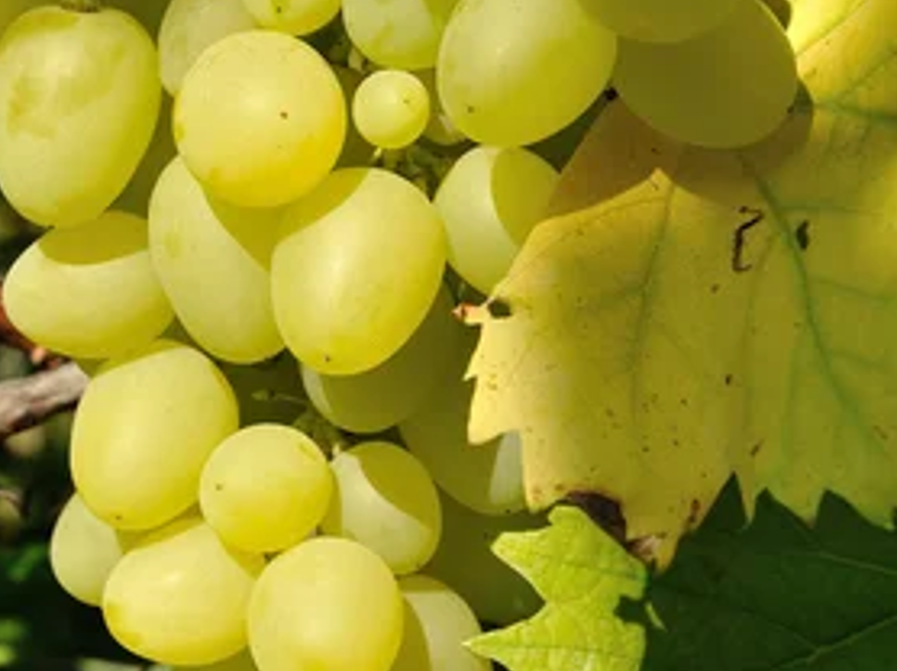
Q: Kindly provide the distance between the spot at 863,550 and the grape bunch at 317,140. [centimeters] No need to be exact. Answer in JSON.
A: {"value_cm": 10}
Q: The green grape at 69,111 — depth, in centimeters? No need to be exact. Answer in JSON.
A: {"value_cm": 38}
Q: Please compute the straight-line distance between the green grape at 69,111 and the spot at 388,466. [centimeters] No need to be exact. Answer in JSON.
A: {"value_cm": 6}
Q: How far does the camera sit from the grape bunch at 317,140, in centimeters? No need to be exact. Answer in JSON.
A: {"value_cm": 37}
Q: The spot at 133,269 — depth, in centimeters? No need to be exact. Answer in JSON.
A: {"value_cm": 40}
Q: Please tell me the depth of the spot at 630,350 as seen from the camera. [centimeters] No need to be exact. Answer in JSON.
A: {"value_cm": 36}
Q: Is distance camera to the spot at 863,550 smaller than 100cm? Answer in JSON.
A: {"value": true}
